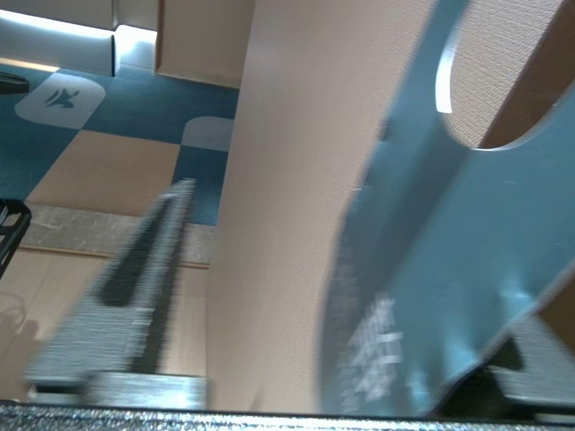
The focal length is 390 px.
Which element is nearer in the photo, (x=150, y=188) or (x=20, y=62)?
(x=150, y=188)

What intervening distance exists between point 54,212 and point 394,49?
153.6 centimetres

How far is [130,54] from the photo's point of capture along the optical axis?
2812 millimetres

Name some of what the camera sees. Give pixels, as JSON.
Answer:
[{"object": "sign", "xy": [477, 240]}]

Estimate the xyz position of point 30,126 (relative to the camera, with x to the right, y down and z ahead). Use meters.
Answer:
(-1.367, -0.476, 1.933)

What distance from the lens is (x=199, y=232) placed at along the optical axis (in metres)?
1.491

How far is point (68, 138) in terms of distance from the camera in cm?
189.8

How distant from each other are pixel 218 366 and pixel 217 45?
2680 mm

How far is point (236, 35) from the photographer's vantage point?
290.9 cm

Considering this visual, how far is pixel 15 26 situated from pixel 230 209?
2.633m

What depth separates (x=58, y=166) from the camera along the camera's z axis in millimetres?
1687

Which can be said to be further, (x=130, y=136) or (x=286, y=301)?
(x=130, y=136)

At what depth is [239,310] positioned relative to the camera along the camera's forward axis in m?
0.650

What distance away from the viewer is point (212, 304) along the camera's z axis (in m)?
1.065

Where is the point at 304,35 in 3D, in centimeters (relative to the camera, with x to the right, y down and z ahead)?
(1.7, -18.6, 40.1)

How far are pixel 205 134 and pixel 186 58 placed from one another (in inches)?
41.29

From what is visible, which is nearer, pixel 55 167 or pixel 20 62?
pixel 55 167

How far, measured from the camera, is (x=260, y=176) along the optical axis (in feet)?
1.858
